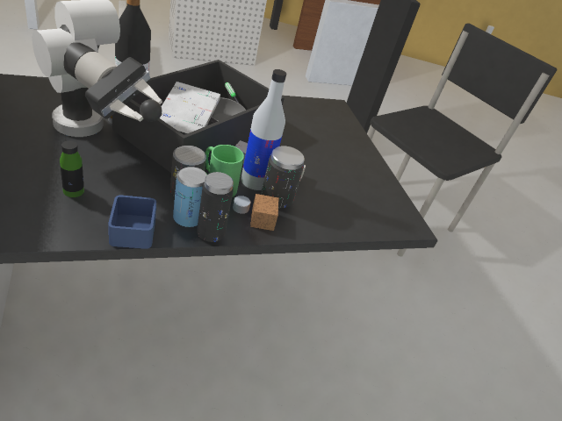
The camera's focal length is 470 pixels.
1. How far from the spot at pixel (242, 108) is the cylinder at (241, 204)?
Roughly 0.36 m in a straight line.
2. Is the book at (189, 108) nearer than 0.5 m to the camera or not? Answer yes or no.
no
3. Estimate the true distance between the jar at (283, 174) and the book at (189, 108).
~0.35 m
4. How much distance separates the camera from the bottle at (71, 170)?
It's roughly 0.98 m from the lens.
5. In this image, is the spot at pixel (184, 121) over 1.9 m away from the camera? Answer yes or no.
no
